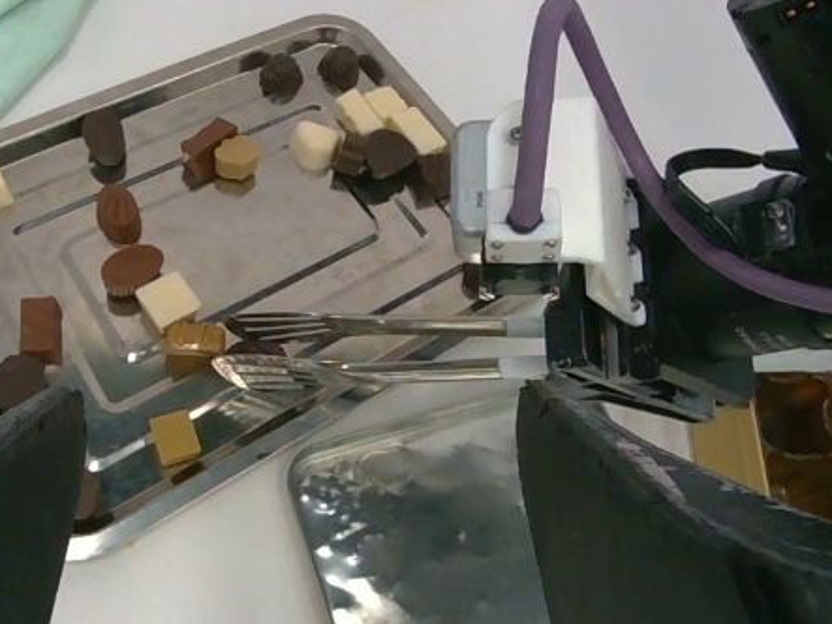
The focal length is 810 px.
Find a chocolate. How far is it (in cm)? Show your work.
Pixel: (134, 265)
Opposite edges: (106, 288), (156, 249)
Size in pixels = √((156 − 106)² + (288 − 249)²) = 63 px
True size ≈ 3.6 cm
Distance = focal length × true size ÷ size in pixels = 810 × 3.6 ÷ 63 = 46.3 cm
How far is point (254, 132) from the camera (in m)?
0.53
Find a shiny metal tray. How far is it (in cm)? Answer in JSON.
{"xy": [293, 239], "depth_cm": 49.1}
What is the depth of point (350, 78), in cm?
55.6
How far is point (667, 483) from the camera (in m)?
0.09
